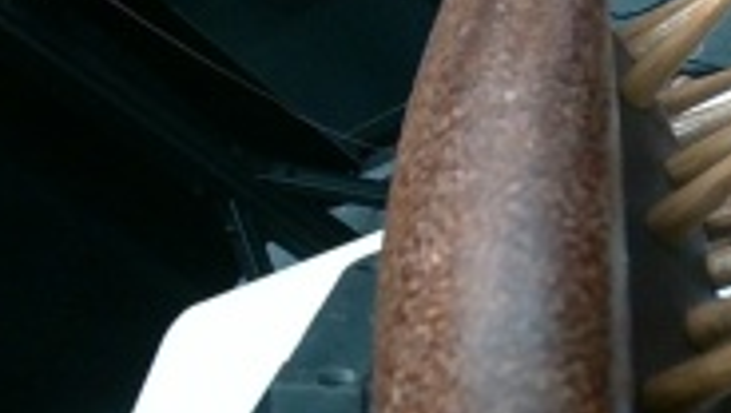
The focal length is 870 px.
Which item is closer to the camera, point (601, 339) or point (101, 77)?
point (601, 339)

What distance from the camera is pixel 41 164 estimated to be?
1.523 meters

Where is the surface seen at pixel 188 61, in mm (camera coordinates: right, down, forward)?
(-275, -234, 1507)

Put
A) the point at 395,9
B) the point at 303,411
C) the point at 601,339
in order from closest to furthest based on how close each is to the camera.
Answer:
the point at 601,339
the point at 303,411
the point at 395,9

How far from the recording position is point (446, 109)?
2.69 inches

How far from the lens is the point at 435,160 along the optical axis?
66 millimetres

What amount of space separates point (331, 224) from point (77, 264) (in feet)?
1.425

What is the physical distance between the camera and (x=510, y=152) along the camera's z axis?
62 millimetres

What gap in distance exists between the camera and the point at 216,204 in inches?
62.51

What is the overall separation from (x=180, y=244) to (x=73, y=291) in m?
0.217

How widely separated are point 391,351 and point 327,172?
5.191 feet

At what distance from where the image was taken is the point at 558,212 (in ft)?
0.194

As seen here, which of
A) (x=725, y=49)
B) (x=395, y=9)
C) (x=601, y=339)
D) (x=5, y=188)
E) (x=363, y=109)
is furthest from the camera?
(x=363, y=109)

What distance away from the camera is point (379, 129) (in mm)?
1752

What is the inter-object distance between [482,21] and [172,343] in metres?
0.571

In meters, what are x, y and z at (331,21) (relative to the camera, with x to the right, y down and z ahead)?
(-0.051, -0.333, 1.631)

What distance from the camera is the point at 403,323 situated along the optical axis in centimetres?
6.2

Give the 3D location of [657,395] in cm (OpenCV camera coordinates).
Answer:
(2.4, 1.5, 6.6)

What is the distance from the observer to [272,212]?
5.238 feet

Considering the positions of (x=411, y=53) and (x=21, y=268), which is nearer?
(x=21, y=268)

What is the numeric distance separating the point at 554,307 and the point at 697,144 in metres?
0.035

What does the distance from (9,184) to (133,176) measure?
209 mm

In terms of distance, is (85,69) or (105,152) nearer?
(85,69)
